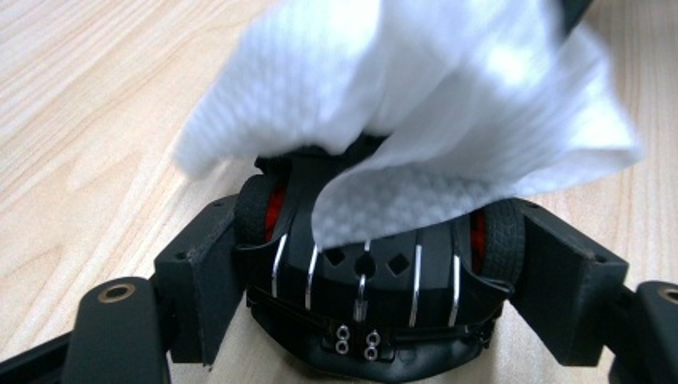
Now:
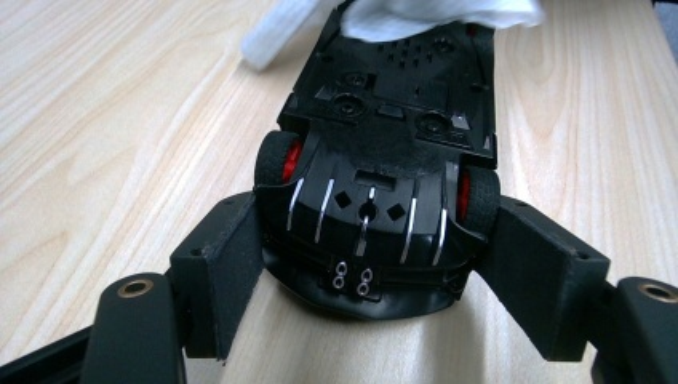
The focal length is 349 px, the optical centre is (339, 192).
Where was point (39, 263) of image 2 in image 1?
[30, 279]
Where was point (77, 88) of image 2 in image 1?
[85, 81]
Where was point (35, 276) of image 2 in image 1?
[25, 294]
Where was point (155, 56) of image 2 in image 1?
[169, 49]
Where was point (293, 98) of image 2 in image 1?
hidden
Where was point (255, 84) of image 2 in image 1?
hidden
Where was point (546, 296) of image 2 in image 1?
on the gripper
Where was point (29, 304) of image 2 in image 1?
[16, 327]
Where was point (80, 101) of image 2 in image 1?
[87, 96]
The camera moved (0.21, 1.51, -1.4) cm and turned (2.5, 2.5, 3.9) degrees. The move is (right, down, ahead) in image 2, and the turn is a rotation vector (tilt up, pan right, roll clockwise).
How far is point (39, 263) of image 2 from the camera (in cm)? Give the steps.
Match in image 1: (30, 279)
Lens distortion: small
Without the rotation = (30, 279) rotated by (-2.5, -2.5, -3.9) degrees = (5, 322)
Disparity in y = 322 - 263 = 59 px
Pixels from centre = 322 - 192 = 130 px
Depth = (focal length × move down - pixels from centre × move ahead) / disparity = (349 × 1.51 - 130 × (-1.4)) / 59 = (526.99 - (-182)) / 59 = 708.99 / 59 = 12.0 cm
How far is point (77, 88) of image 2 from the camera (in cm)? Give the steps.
Match in image 1: (85, 81)
Lens distortion: small
Without the rotation = (85, 81) rotated by (-2.5, -2.5, -3.9) degrees = (57, 112)
Disparity in y = 112 - 88 = 24 px
Pixels from centre = 112 - 192 = -80 px
Depth = (focal length × move down - pixels from centre × move ahead) / disparity = (349 × 1.51 - (-80) × (-1.4)) / 24 = (526.99 - 112) / 24 = 414.99 / 24 = 17.3 cm
